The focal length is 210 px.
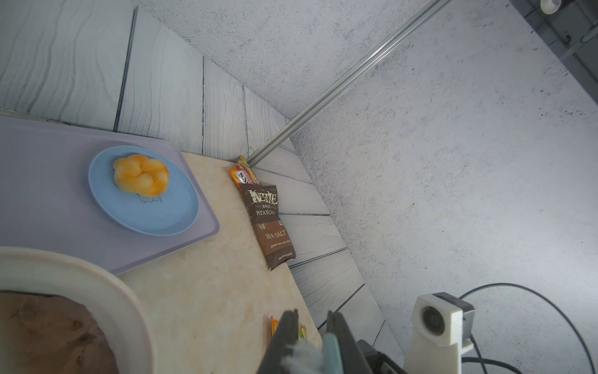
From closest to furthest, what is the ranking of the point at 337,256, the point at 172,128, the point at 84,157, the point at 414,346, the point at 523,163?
the point at 414,346 → the point at 84,157 → the point at 172,128 → the point at 523,163 → the point at 337,256

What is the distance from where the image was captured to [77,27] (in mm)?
323

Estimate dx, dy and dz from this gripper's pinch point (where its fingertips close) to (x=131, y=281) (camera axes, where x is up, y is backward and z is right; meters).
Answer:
(-0.084, -0.248, -0.283)

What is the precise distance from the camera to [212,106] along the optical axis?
2.011 ft

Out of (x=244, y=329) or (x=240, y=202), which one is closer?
(x=244, y=329)

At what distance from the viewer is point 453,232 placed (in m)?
0.703

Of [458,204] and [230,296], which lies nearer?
[230,296]

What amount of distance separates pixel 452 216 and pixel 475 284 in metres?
0.214

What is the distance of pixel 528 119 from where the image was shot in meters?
0.615

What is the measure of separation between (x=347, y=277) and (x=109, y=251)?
75.4 cm

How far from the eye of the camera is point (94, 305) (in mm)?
201

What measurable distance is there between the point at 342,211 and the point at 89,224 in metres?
0.753

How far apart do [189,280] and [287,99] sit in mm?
721

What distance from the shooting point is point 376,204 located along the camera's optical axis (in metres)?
0.823

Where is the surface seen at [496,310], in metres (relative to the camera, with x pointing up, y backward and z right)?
(-0.344, -0.655, 0.606)

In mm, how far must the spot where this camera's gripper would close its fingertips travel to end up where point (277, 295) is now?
569

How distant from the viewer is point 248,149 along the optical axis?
2.654 ft

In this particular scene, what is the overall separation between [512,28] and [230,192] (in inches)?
38.24

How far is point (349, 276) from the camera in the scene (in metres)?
0.871

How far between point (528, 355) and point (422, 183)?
56.5cm

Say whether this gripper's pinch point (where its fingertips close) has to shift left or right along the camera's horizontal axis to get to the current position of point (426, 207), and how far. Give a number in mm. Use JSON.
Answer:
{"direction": "right", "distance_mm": 435}

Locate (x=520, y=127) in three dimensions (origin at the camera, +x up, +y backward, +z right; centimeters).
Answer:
(18.6, -62.2, 64.7)

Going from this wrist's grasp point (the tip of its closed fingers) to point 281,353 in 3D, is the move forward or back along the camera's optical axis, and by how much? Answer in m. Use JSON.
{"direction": "back", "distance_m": 0.026}

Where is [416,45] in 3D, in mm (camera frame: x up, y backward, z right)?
(490, -737, 397)

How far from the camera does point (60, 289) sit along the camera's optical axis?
0.186m

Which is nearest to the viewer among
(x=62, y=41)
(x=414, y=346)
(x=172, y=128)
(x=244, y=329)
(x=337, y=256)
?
(x=414, y=346)
